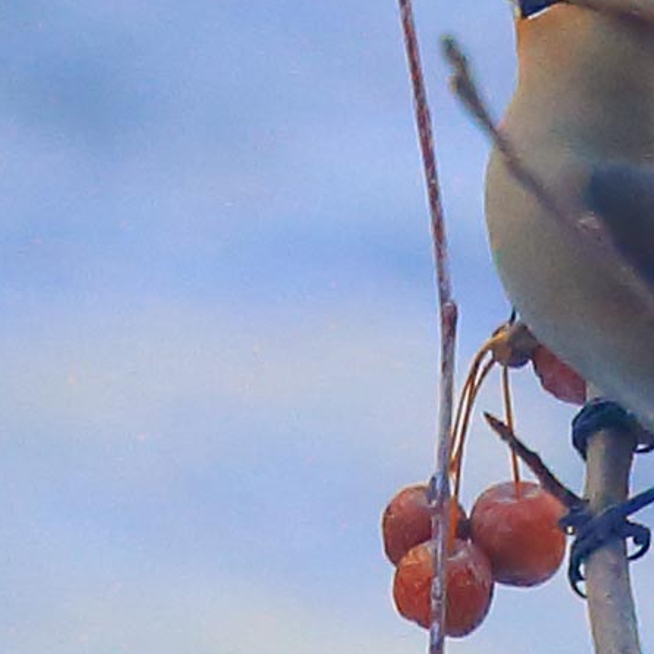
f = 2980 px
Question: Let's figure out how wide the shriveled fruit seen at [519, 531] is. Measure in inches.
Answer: 0.9 in

